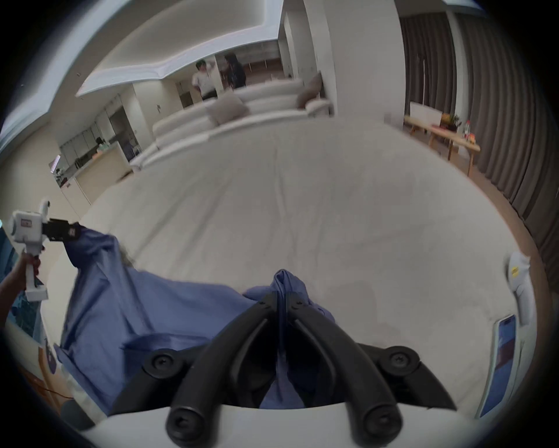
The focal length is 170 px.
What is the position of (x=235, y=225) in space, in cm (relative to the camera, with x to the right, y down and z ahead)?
(-6.5, 0.2, 24.5)

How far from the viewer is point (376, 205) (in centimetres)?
22.3

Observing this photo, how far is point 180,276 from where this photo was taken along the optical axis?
194mm

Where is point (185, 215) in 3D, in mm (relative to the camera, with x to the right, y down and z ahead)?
(-182, -16, 287)

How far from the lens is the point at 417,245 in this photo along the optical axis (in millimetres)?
165

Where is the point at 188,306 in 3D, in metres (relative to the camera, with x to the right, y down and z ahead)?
(-0.093, 0.084, 0.141)

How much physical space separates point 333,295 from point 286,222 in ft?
0.39

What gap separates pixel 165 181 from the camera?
0.45 metres

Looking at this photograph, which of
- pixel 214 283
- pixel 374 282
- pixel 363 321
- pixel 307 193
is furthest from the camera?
pixel 307 193

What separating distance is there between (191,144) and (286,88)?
4.461 ft

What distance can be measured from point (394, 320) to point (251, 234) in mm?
202

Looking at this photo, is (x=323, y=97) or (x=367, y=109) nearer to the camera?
(x=367, y=109)

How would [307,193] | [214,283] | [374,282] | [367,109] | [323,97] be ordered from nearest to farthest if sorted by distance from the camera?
[374,282] < [214,283] < [307,193] < [367,109] < [323,97]

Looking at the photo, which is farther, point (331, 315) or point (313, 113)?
point (313, 113)

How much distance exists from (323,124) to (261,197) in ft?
1.71

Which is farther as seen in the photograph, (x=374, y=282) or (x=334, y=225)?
(x=334, y=225)

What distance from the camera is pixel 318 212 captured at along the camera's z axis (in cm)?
23.4

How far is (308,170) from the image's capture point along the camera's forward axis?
32.0 centimetres

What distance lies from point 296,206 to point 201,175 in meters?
0.30

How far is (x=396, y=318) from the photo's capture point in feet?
0.39

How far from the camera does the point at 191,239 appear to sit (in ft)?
0.78

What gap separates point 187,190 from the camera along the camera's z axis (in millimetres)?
362

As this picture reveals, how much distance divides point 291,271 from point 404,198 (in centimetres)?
22.2
